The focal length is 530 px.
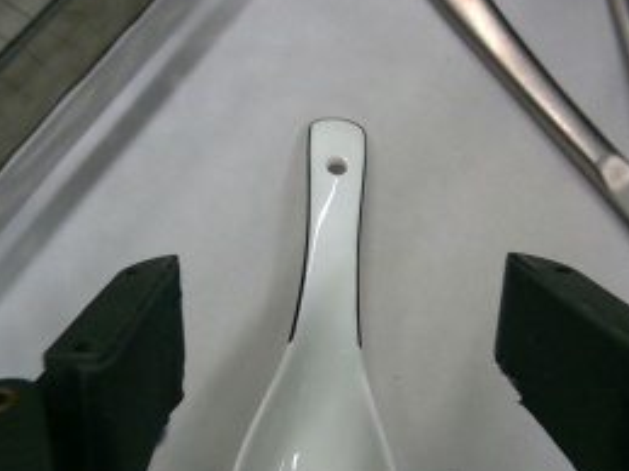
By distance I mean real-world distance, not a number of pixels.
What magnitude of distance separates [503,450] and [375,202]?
7.9 centimetres

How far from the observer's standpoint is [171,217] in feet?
0.503

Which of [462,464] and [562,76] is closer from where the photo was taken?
[462,464]

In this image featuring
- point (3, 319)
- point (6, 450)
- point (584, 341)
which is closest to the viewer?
point (6, 450)

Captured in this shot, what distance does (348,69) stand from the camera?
172 mm

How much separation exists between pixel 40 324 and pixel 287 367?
7.0 cm

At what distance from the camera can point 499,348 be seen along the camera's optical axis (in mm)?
104

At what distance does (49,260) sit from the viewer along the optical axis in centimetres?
14.7

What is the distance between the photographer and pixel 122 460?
2.64 inches

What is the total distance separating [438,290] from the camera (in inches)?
6.08

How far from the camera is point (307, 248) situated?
0.143m

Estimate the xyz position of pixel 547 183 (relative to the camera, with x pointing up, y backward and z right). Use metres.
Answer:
(0.016, -0.167, 0.073)

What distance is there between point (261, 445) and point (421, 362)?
0.050m

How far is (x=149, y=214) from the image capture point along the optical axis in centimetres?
15.3

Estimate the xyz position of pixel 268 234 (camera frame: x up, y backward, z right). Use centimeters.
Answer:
(0.0, -15.5, -1.4)

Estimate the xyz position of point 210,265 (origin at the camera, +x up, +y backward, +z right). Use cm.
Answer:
(-0.9, -15.0, -3.0)

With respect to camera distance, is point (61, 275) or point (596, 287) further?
point (61, 275)

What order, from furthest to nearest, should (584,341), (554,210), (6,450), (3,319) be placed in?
1. (554,210)
2. (3,319)
3. (584,341)
4. (6,450)

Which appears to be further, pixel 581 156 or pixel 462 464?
pixel 581 156

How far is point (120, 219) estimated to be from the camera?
0.152 meters

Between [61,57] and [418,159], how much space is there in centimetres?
10.8

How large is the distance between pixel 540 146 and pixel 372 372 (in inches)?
3.53

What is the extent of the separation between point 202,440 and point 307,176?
0.078 metres
